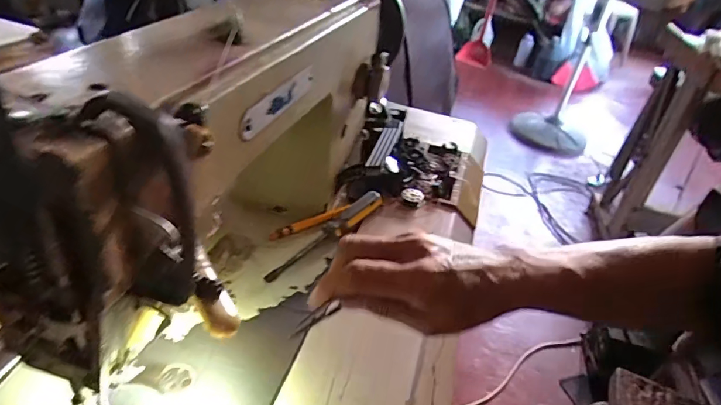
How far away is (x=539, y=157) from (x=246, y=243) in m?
2.491

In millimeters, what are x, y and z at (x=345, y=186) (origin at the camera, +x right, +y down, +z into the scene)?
(-17, -18, 538)

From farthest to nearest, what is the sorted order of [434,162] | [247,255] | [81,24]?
1. [81,24]
2. [434,162]
3. [247,255]

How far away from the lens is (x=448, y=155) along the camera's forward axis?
2.126ft

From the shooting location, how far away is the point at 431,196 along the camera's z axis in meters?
0.568

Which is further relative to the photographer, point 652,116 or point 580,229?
point 580,229

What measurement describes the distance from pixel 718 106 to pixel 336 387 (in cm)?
195.1

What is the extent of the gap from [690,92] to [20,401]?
72.64 inches

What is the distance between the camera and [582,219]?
2164 mm

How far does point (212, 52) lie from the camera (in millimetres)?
261

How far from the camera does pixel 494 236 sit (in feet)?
6.312

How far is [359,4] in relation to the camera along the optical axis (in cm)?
44.3

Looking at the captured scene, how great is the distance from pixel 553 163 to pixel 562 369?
60.59 inches

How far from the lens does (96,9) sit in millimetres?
1254

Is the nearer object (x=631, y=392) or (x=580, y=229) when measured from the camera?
(x=631, y=392)

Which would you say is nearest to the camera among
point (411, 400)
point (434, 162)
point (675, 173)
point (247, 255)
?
point (411, 400)

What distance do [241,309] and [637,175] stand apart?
201.7 centimetres

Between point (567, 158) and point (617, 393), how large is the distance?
7.113 ft

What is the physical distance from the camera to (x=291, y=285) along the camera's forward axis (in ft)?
1.389

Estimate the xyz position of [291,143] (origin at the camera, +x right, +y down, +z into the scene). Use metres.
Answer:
(-0.071, -0.061, 0.473)

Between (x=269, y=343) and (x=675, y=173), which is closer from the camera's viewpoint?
(x=269, y=343)

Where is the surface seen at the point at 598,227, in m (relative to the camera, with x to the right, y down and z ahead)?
(1.051, 0.110, 2.038)

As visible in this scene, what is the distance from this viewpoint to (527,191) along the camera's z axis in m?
2.243
